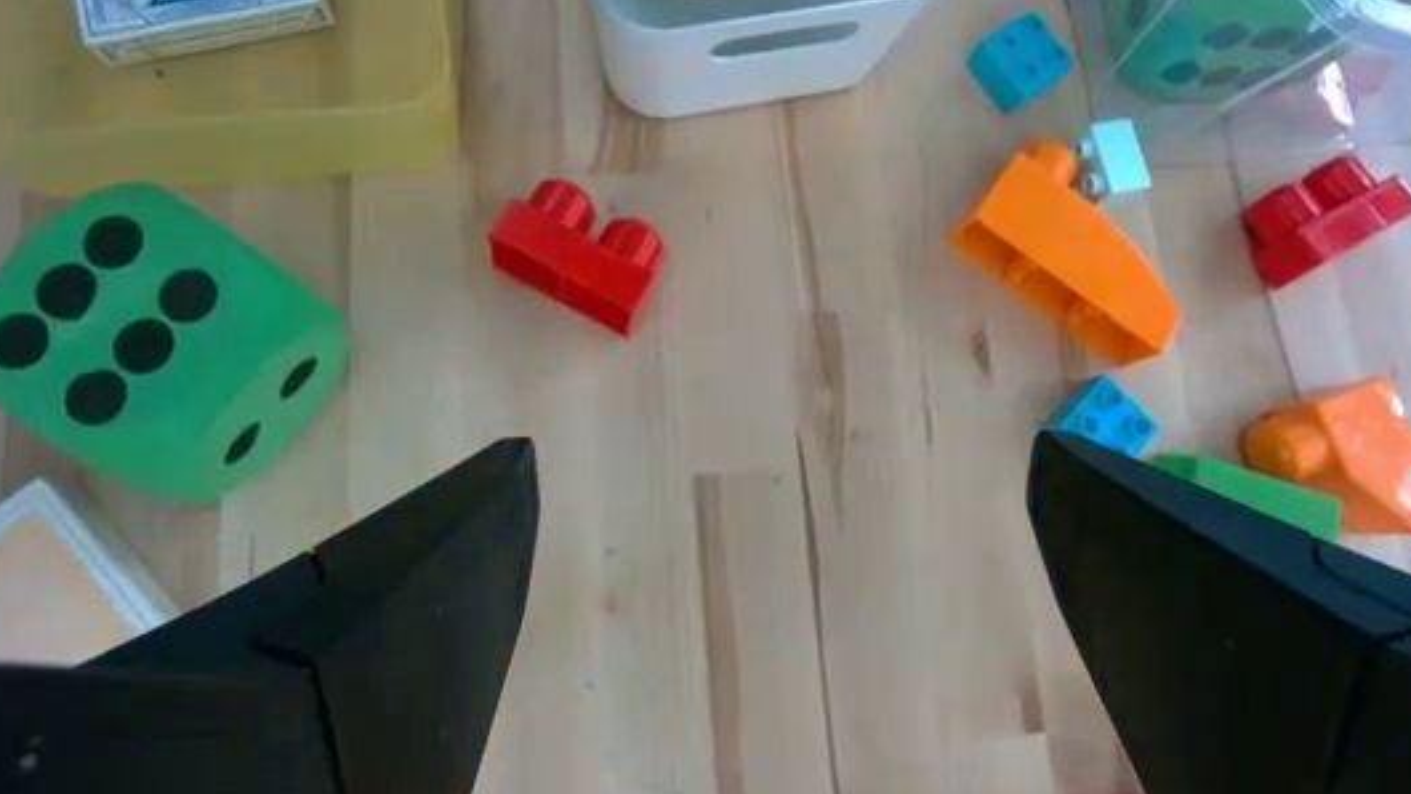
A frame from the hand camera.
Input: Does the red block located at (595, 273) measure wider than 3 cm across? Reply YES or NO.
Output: YES
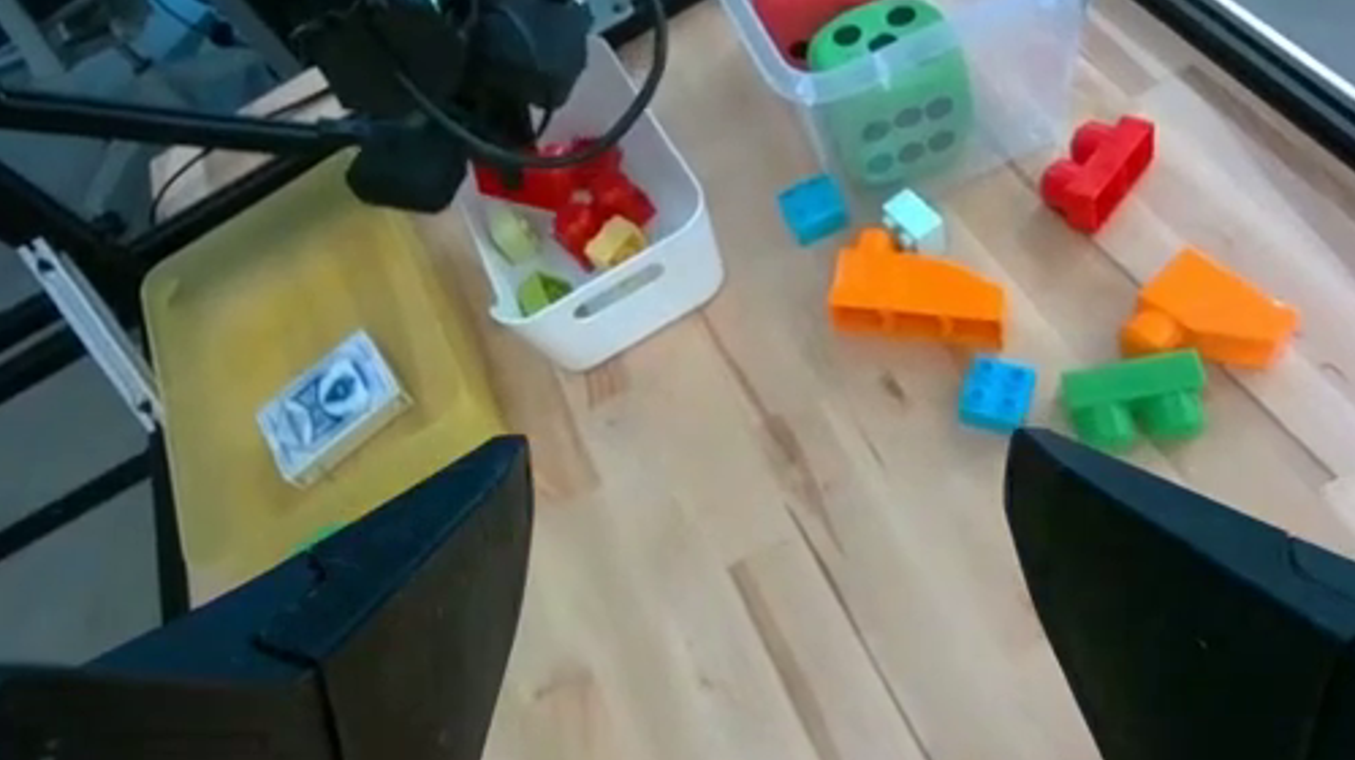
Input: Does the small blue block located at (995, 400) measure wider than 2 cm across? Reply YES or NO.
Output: YES
